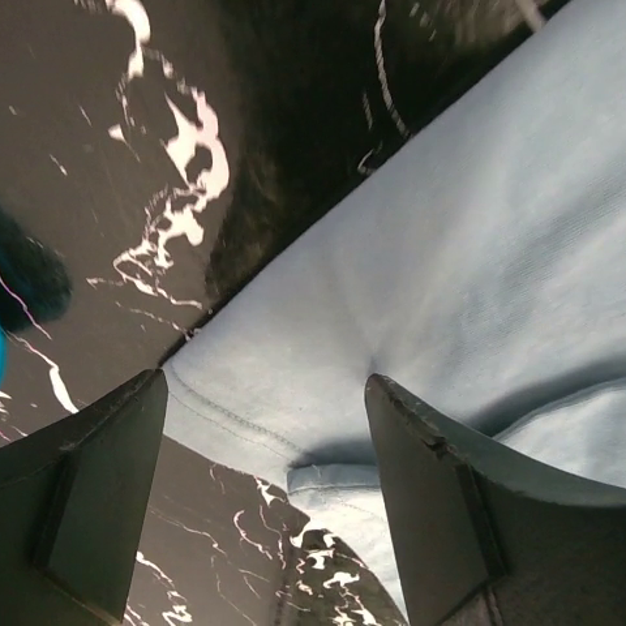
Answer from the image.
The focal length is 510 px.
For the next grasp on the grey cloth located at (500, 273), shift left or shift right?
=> right
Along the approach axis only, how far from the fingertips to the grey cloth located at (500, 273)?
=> approx. 1.0 cm
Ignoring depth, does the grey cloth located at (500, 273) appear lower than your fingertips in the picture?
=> no
